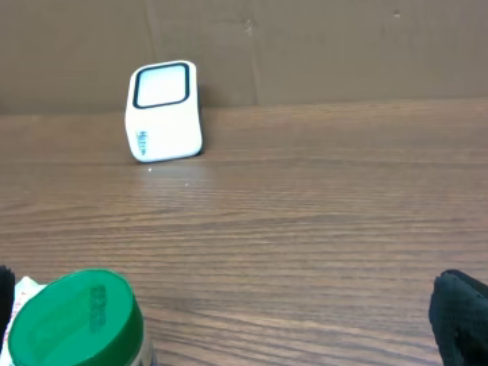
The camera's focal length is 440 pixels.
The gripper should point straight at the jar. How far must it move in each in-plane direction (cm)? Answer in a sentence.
Pointing the fingers straight at the jar calls for a shift of 7.3 centimetres left and 11.2 centimetres down.

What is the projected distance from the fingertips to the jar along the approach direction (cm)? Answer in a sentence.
The approach depth from the fingertips to the jar is about 8.6 centimetres.

